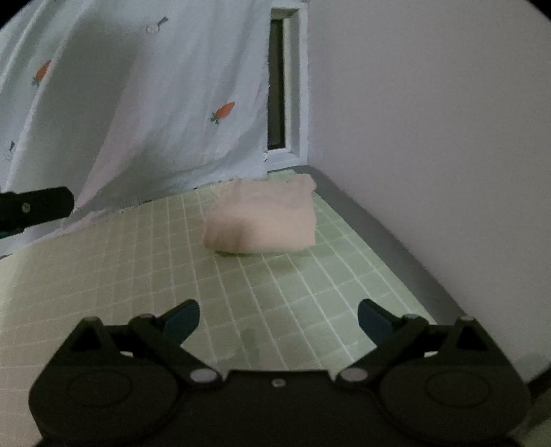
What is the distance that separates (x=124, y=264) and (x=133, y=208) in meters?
0.183

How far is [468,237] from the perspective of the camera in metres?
0.286

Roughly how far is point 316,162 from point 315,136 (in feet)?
0.217

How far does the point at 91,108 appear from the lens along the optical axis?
365 millimetres

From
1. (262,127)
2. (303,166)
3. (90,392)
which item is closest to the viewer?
(90,392)

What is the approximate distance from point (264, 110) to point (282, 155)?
0.467 ft

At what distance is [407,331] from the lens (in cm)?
7.5

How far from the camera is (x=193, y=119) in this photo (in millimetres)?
469

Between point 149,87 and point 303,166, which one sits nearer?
point 149,87

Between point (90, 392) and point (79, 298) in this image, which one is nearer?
point (90, 392)

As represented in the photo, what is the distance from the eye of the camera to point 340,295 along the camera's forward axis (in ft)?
1.190

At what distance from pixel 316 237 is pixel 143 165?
397mm

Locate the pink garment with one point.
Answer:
(263, 217)

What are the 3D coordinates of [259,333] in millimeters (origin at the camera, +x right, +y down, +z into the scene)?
(-27, 122, 317)

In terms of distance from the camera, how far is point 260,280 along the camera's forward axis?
0.390m

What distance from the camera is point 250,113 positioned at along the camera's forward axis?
51.6cm

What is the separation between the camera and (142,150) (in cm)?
46.4

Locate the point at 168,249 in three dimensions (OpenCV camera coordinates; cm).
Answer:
(-21.1, 1.9, 45.2)
